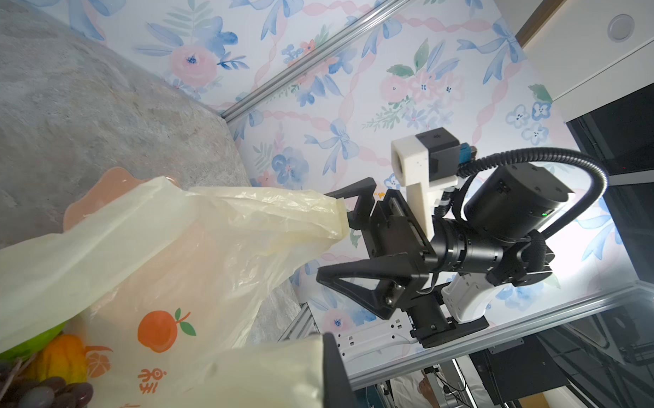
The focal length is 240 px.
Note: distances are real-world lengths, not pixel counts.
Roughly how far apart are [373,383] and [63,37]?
1141mm

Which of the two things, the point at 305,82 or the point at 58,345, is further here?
the point at 305,82

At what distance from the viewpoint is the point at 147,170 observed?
1.551 feet

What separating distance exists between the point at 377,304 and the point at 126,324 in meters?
0.272

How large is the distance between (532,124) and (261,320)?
917 millimetres

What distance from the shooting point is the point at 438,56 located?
30.49 inches

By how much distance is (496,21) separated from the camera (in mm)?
736

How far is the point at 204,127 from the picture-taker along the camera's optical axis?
0.729m

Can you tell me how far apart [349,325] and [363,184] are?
701 mm

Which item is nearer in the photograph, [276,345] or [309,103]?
[276,345]

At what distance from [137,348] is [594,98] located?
265.2 cm

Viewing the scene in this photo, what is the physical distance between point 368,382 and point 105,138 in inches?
37.85

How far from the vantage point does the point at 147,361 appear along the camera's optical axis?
10.08 inches

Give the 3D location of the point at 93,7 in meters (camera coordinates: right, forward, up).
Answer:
(-0.451, 0.459, 0.355)

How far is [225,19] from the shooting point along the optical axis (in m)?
0.605

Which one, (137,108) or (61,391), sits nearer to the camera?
(61,391)

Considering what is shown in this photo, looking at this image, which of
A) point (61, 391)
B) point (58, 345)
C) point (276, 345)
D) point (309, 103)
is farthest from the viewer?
point (309, 103)

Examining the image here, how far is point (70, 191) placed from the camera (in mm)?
335

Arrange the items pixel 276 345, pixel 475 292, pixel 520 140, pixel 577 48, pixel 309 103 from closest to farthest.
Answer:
pixel 276 345 < pixel 475 292 < pixel 520 140 < pixel 309 103 < pixel 577 48

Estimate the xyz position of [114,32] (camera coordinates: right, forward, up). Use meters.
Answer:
(-0.457, 0.511, 0.346)

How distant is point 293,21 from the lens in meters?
0.701

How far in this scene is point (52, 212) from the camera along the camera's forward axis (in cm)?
30.6

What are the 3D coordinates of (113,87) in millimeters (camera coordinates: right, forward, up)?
(-433, 480, 221)
